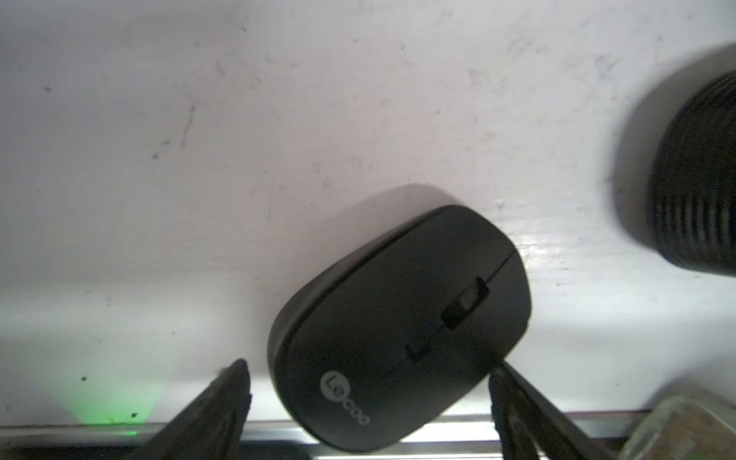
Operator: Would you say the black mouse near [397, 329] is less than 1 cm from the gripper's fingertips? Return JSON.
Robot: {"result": false}
